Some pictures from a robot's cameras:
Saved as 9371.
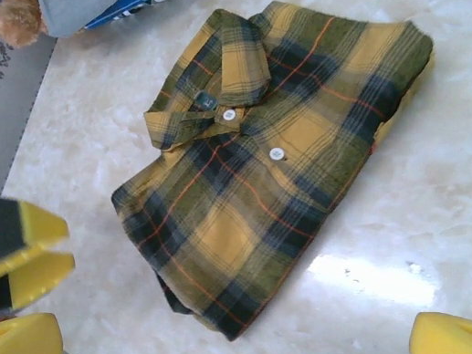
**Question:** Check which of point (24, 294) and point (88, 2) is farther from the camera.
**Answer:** point (88, 2)

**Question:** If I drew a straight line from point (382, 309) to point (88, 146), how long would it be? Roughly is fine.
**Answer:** around 0.45 meters

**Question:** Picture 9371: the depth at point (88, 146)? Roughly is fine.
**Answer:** around 0.54 meters

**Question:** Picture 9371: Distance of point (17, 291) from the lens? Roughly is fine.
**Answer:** around 0.31 meters

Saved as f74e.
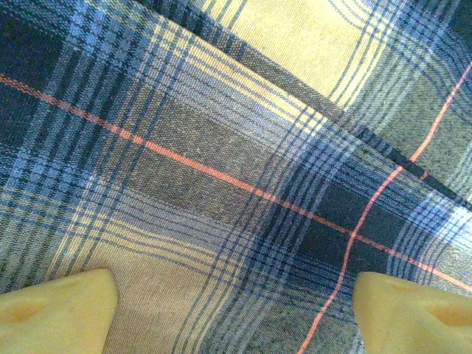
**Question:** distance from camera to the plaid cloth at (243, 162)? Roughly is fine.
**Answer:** around 0.09 meters

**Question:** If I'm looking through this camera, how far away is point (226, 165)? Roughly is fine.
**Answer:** around 0.09 meters

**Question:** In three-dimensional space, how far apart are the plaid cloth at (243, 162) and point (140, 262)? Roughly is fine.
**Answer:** around 0.05 meters

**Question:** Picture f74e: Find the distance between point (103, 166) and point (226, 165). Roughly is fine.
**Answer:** around 0.04 meters

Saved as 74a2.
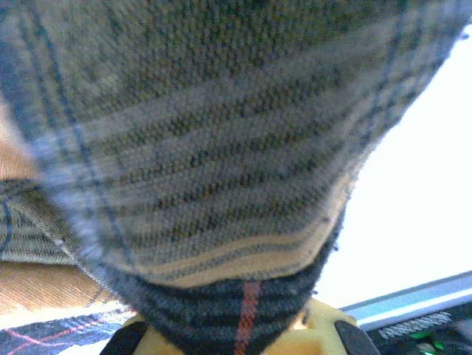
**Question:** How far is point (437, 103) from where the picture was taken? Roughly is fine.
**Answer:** around 0.12 meters

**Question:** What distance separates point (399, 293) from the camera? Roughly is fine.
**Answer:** around 0.17 meters

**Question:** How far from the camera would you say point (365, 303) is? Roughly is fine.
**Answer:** around 0.17 meters

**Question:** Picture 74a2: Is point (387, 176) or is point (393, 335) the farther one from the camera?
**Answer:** point (393, 335)

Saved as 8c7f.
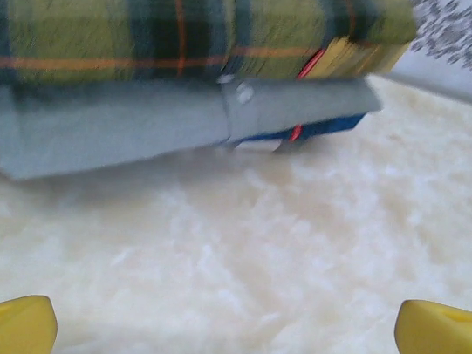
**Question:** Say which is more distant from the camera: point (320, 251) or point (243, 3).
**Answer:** point (320, 251)

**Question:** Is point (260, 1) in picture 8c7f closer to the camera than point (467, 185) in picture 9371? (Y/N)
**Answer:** Y

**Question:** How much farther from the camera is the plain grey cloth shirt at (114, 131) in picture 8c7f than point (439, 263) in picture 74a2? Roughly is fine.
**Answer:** 0.03 meters

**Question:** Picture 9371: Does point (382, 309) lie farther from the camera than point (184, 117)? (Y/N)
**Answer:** N

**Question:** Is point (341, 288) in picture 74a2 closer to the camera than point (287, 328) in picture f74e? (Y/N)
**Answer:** N

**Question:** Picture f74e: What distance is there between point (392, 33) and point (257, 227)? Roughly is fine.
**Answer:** around 0.08 meters

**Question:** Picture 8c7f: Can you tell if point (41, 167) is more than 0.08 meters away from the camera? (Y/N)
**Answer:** Y

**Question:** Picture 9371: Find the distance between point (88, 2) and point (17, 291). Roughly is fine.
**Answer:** around 0.37 meters

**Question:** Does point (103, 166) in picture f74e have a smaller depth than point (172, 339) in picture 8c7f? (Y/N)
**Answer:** Y

